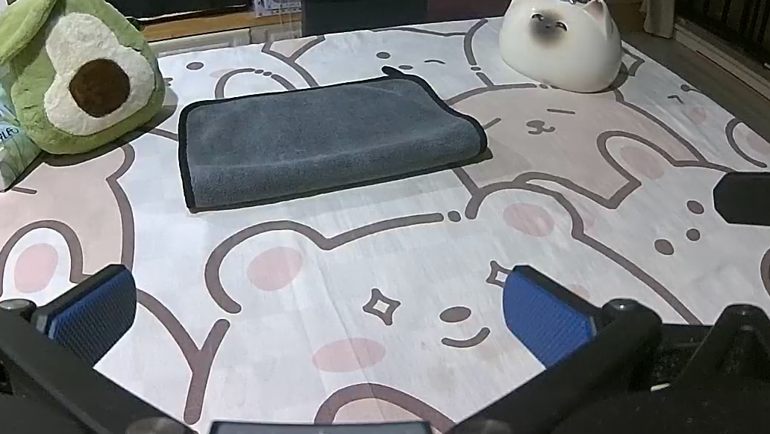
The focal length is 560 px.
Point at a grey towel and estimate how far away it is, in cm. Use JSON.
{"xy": [252, 149], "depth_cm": 56.5}
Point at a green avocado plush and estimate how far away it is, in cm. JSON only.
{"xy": [82, 78], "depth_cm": 55.8}
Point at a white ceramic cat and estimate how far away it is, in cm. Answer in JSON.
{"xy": [559, 42], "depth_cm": 65.7}
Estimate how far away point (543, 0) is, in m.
0.680
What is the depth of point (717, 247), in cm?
42.3
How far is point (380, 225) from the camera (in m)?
0.482
